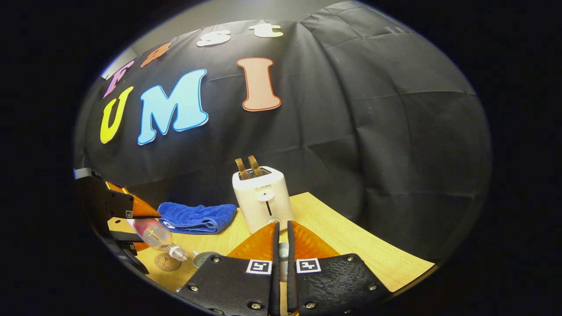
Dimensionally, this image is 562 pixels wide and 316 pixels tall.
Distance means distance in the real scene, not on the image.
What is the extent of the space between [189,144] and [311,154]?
1.564ft

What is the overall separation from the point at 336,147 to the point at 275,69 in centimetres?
48.8

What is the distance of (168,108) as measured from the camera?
368 millimetres

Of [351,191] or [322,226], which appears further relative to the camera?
[351,191]

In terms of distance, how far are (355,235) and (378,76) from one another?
571 millimetres

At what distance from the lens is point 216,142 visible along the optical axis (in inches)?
18.04

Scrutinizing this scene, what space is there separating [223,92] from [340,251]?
2.133 feet

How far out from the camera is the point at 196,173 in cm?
44.2

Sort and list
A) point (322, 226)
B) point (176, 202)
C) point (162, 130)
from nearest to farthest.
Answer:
point (322, 226) → point (162, 130) → point (176, 202)

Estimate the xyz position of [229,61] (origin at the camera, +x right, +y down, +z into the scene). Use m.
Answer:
(-0.231, -0.507, 0.442)

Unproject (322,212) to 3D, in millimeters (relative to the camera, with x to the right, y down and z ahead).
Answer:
(123, 168, 375)

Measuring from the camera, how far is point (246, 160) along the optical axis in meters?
0.51

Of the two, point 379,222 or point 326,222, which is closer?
point 326,222

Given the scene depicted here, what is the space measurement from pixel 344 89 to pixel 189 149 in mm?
641

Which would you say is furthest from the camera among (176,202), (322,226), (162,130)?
(176,202)

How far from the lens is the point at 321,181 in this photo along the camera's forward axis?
0.57 m

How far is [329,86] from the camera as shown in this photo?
0.49 meters

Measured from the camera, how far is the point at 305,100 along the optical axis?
547 millimetres

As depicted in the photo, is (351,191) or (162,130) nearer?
(162,130)

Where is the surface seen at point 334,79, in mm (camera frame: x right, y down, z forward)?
(227, -397, 472)

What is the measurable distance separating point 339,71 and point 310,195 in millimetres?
607

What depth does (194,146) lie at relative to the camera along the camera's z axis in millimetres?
426

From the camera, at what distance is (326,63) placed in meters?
0.48
